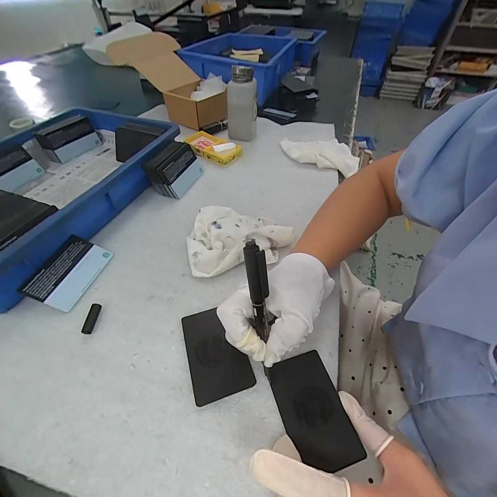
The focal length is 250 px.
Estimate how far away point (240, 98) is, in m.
0.472
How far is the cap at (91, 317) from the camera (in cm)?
26.2
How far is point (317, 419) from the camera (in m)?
0.211
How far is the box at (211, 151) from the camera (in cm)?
49.0
